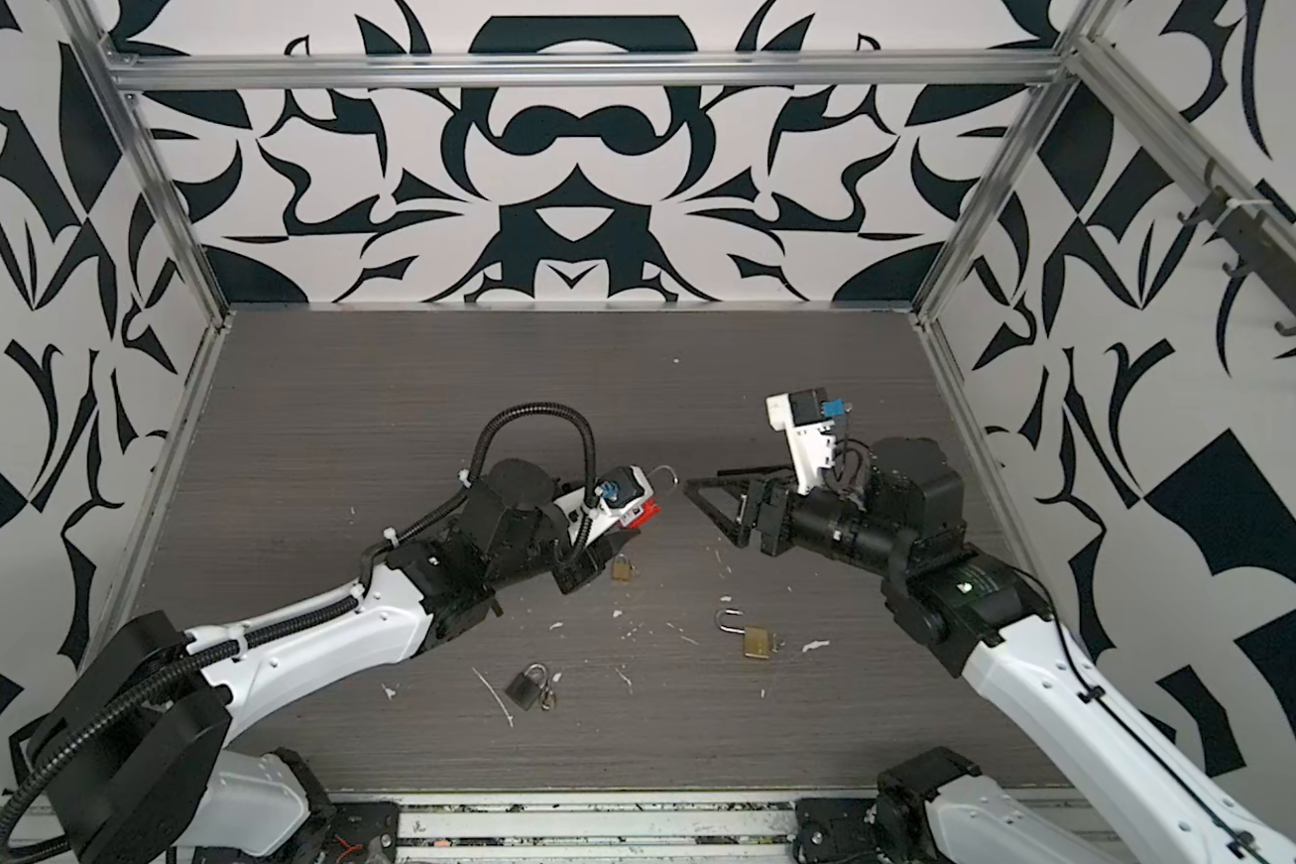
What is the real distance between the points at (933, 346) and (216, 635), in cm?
120.1
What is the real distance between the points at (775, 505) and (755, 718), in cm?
33.0
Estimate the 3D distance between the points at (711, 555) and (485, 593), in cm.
43.3
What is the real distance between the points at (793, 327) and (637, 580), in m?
0.558
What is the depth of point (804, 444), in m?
0.671
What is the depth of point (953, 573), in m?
0.567
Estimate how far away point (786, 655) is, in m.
0.882
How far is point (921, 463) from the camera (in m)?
0.577
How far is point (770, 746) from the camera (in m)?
0.825
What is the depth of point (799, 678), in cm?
87.4
